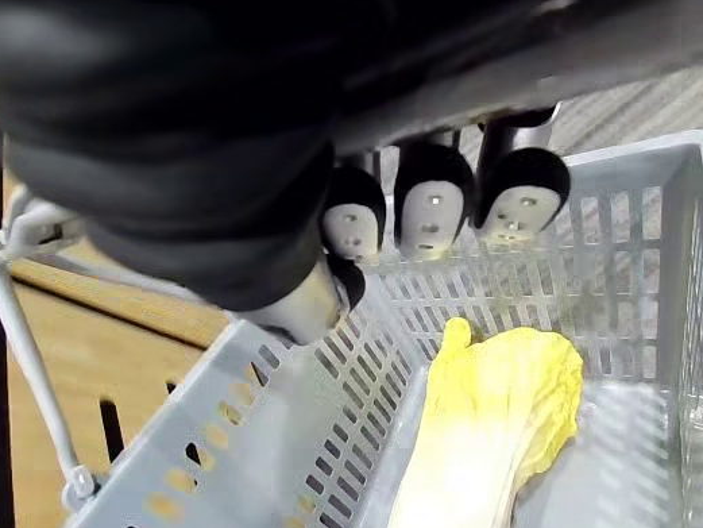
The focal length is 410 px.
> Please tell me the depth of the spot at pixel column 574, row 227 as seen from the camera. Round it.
approximately 24 cm
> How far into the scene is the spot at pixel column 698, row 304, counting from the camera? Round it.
approximately 18 cm
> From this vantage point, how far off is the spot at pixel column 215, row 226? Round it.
approximately 6 cm
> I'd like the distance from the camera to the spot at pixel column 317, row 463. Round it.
approximately 29 cm
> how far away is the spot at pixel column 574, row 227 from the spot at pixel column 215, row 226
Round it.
approximately 24 cm
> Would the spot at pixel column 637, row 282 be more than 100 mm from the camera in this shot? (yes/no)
yes
